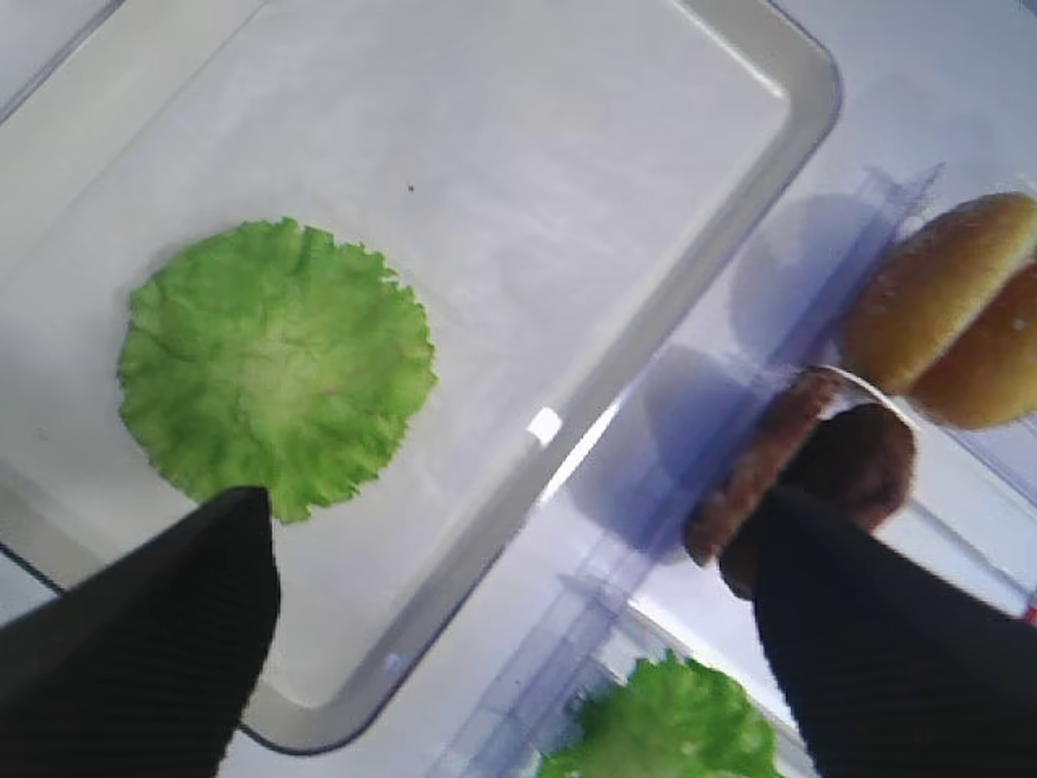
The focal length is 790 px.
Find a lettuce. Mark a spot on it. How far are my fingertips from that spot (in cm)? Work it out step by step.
Where the fingertips would meet: at (519, 526), depth: about 12.2 cm
Lettuce: at (276, 360), depth: about 30.5 cm
Forward = object depth - fingertip depth = 30.5 - 12.2 = 18.3 cm
Right of the fingertips: about -9.5 cm
Down from the fingertips: about -2.7 cm
Straight-line distance = sqrt(forward^2 + right^2 + down^2) = sqrt(18.3^2 + (-9.5)^2 + (-2.7)^2) = 20.8 cm
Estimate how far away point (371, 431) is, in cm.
30.7
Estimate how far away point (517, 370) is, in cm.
33.7
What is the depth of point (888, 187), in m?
0.372
